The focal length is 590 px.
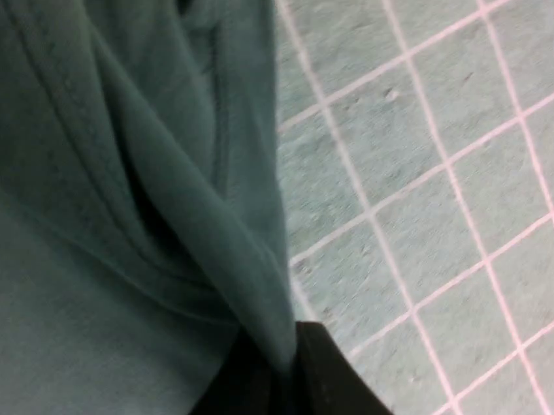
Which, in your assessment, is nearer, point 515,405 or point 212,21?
point 212,21

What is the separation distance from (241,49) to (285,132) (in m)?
0.04

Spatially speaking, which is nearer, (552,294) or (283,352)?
(283,352)

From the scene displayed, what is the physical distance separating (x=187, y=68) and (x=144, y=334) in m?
0.09

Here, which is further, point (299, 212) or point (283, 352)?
point (299, 212)

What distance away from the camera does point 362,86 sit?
229 millimetres

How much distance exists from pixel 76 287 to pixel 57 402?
1.58 inches

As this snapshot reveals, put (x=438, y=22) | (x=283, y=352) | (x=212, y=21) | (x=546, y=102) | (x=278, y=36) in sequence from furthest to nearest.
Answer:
(x=546, y=102) → (x=438, y=22) → (x=278, y=36) → (x=212, y=21) → (x=283, y=352)

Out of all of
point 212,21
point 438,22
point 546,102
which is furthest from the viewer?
point 546,102

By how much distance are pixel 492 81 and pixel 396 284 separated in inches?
3.70

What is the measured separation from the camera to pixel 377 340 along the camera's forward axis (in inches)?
9.68

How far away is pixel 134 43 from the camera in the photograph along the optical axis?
0.18 meters

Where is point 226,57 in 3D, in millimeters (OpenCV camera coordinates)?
(-17, -50, 196)

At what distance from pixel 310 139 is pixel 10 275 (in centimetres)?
11.4

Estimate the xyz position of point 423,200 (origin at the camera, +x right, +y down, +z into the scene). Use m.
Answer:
(0.060, -0.003, 0.246)

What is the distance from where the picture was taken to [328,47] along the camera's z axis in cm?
22.2

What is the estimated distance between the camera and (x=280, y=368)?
0.333 feet

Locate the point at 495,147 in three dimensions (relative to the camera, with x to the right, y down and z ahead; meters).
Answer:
(0.093, -0.025, 0.256)

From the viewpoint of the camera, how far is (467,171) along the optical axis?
0.25 meters

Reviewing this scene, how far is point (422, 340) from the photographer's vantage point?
25.4 centimetres

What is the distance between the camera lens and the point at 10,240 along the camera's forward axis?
0.573ft

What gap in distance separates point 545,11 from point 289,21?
0.388 feet

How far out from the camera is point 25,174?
0.17 metres
